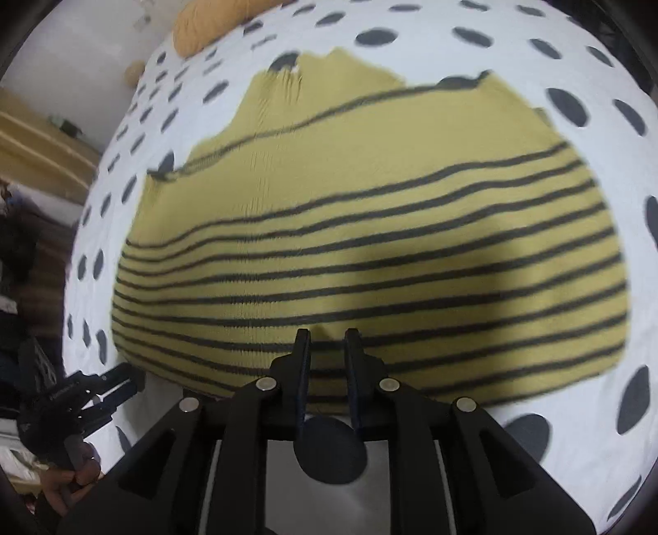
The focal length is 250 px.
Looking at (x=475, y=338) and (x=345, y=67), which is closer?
(x=475, y=338)

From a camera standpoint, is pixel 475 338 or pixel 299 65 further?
pixel 299 65

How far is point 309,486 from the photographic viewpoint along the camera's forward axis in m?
0.14

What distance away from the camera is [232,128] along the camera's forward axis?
0.25m

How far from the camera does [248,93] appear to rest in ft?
0.81

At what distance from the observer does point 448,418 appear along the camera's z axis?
6.2cm

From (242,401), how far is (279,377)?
2.1 centimetres

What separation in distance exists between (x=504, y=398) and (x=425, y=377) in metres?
0.06

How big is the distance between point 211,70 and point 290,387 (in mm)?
597

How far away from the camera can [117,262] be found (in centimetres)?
32.1

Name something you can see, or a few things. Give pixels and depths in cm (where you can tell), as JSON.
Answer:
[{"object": "sweater", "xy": [370, 230], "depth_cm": 16.7}, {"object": "orange pillow", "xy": [205, 24]}, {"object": "sheet", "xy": [472, 61]}]

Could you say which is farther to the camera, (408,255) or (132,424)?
(132,424)

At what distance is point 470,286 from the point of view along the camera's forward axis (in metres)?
0.14

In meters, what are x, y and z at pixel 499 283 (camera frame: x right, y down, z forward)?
(0.107, 0.008, 0.129)

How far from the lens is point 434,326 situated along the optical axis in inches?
5.48

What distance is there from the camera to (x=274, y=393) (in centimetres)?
7.6

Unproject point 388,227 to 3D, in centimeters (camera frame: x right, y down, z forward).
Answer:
(4.1, -2.8, 16.3)

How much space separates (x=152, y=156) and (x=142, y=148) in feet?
0.33
